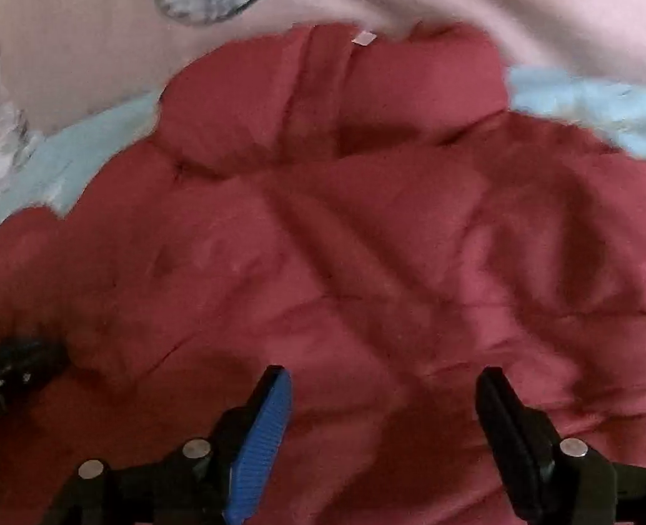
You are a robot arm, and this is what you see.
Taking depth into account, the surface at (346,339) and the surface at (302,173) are 9.4 centimetres apart.
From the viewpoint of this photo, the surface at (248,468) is 7.7 centimetres away.
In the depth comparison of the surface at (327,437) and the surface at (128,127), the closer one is the surface at (327,437).
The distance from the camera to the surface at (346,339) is 15.7 centimetres.
